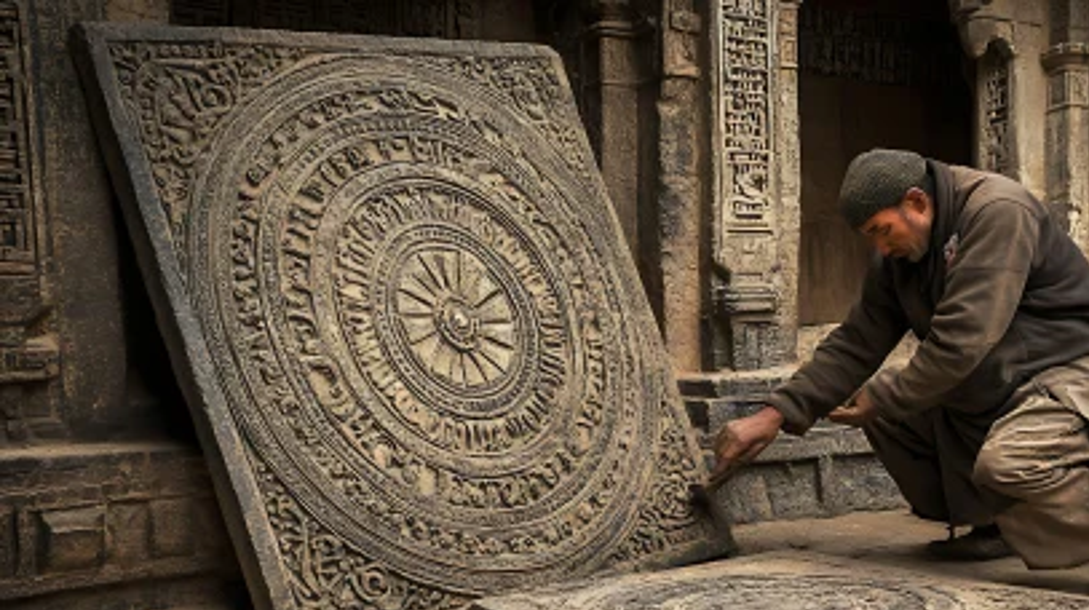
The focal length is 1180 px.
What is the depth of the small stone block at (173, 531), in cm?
325.0
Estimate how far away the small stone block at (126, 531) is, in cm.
318.9
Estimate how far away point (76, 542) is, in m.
3.080
